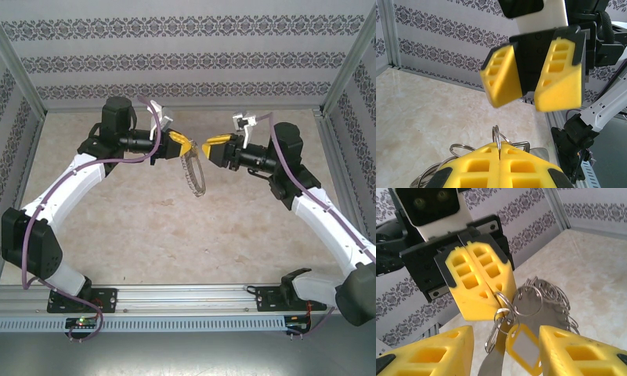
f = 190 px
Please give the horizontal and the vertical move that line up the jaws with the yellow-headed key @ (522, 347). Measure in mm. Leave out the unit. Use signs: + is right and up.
11, -32
